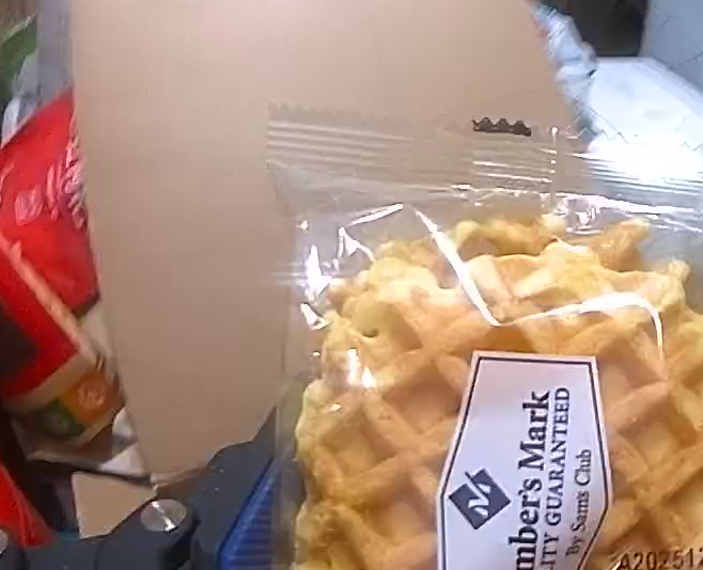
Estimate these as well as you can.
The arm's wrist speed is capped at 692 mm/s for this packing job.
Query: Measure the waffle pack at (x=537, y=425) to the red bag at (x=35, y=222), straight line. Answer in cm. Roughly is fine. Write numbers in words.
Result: Thirty-four centimetres.
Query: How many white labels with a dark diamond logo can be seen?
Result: Just one
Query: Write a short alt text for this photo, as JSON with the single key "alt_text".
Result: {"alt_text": "A waffle in a clear wrapper with a white label, in front of a tan cardboard panel and red packaging"}
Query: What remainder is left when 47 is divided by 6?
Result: Dividing 47 by 6 leaves a remainder of 5.
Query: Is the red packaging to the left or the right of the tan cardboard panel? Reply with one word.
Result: Left
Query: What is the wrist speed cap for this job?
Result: The wrist speed is capped at 692 mm/s.
